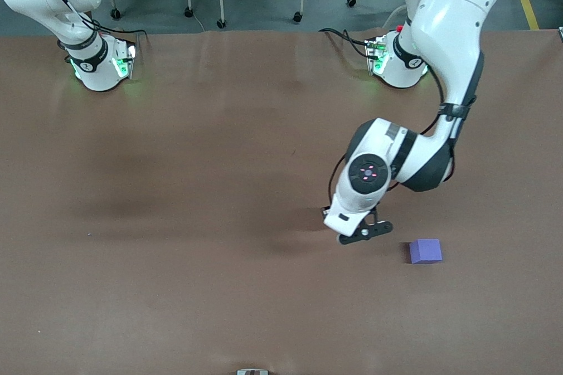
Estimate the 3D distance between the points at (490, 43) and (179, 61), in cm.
114.0
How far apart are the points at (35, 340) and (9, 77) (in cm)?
92.7
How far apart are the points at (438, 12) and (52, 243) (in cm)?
111.7
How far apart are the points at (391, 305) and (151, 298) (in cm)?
67.0
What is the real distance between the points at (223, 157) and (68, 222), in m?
0.516
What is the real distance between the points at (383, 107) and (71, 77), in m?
1.101
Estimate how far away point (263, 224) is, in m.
1.115
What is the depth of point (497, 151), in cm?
119.6
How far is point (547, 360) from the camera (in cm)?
96.2
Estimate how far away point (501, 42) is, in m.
1.347
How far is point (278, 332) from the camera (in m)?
1.004
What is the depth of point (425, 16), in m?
0.606
